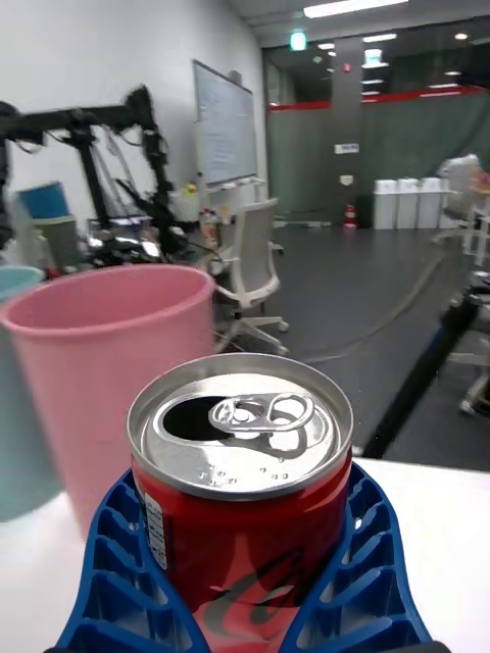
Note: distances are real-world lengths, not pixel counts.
line length pixel (302, 141) to pixel (131, 82) - 4.19 m.
viewer distance to pixel (383, 292) - 3.54 m.
lens-to-pixel (175, 151) distance - 3.39 m.
